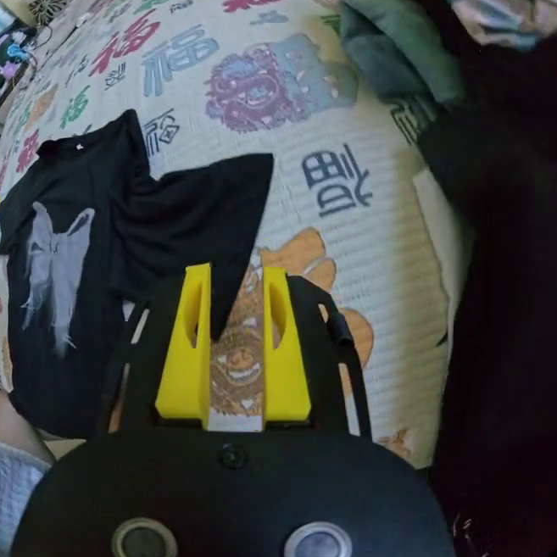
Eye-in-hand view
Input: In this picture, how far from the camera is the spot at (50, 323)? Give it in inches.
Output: 12.9 inches
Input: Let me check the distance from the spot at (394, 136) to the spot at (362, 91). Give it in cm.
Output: 8.1 centimeters
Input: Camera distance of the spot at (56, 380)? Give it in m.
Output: 0.322 meters
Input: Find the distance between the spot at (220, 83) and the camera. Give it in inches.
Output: 11.3 inches
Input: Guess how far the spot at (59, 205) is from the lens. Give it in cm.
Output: 32.9 centimeters
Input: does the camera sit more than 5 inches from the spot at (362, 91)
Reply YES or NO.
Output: YES
